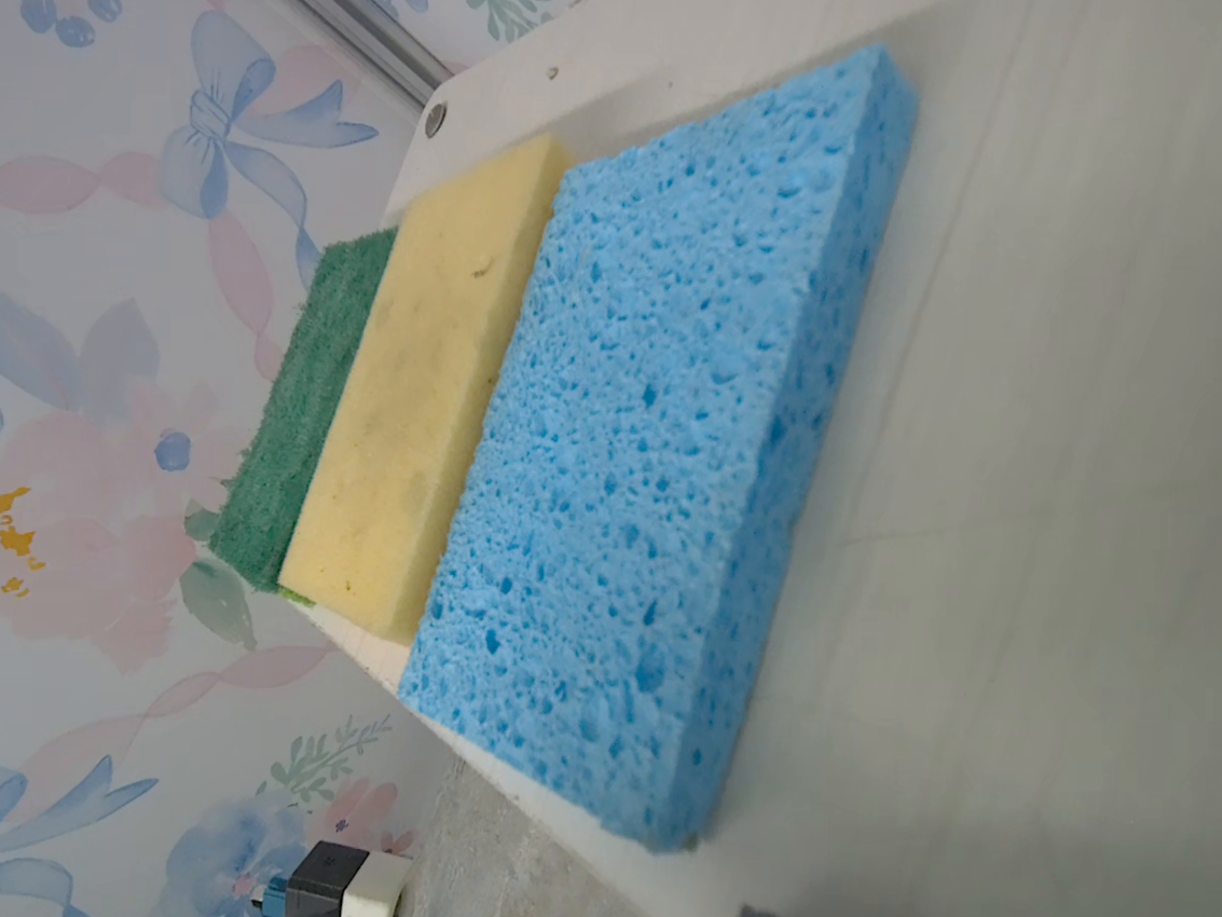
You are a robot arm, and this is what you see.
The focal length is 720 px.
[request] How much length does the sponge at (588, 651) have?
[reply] About 11.8 cm.
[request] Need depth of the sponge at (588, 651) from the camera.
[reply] 12.0 cm.
